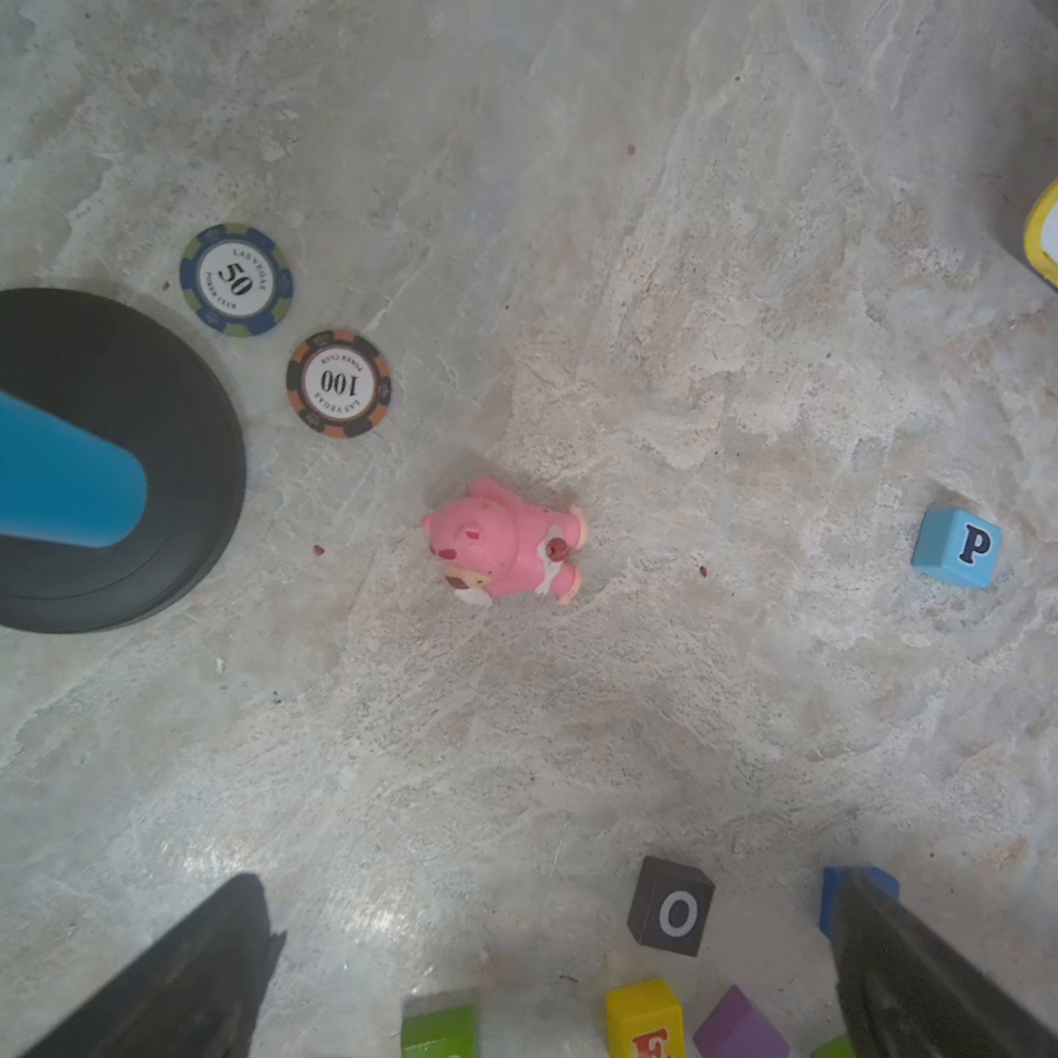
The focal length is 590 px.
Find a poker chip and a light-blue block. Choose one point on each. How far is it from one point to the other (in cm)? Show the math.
Poker chip: pixel (234, 273), depth ~ 22.4 cm
Light-blue block: pixel (957, 548), depth ~ 27.4 cm
Difference across the image ~ 32.3 cm
Depth difference = 27.4 - 22.4 = 5.0 cm
Straight-line distance = sqrt(difference across the image**2 + depth difference**2) = sqrt(32.3**2 + 5.0**2) = 32.7 cm
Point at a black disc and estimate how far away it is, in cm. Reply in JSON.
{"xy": [70, 350], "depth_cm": 20.1}
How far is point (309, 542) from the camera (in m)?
0.231
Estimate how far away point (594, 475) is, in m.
0.256
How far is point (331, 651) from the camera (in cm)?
23.3
